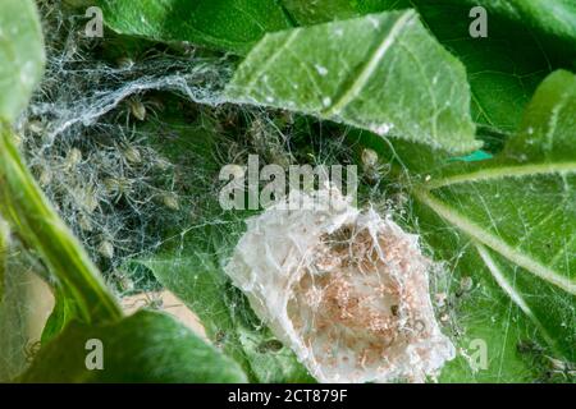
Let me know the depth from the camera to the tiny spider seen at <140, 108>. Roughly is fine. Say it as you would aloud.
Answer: Twelve centimetres
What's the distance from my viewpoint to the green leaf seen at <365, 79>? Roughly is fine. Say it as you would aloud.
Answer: Eleven centimetres
